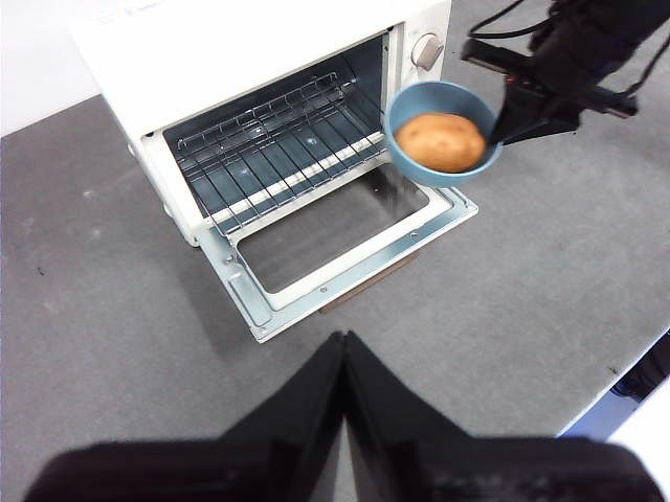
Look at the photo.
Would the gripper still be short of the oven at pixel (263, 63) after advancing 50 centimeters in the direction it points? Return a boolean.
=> false
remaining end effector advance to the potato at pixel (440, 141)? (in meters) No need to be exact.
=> about 0.39 meters
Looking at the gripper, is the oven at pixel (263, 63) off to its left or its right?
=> left
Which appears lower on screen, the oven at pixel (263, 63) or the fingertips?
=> the fingertips
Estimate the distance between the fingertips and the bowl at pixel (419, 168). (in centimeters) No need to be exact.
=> about 38 centimeters
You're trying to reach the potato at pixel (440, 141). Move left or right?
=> right
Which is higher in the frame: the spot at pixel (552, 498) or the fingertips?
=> the fingertips
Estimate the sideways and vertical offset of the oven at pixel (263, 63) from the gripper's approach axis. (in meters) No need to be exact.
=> 0.08 meters to the left, then 0.08 meters up
